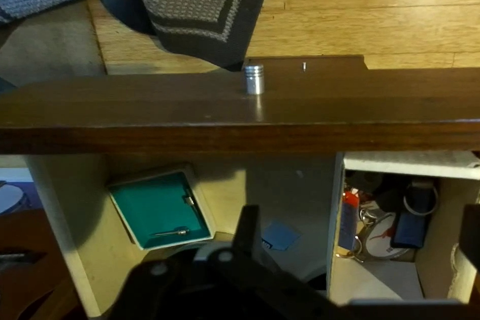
Q1. How wide should I open the fingers to get around the blue paper scrap at 281,234, in cm? Answer in a sentence.
A1. I'd estimate 2.9 cm.

Q2. Can you tell how far the blue paper scrap at 281,234 is from the camera, in cm? Tell me briefly.
A2. Around 34.3 cm.

Q3. I want to know how far the drawer at 73,265 is from the camera. [cm] Tell me briefly.
A3. 28.2 cm or so.

Q4. In terms of distance to the camera, which is greater: the small white box at 412,164 or the teal-lined tray at 161,208? Tell me briefly.
A4. The teal-lined tray.

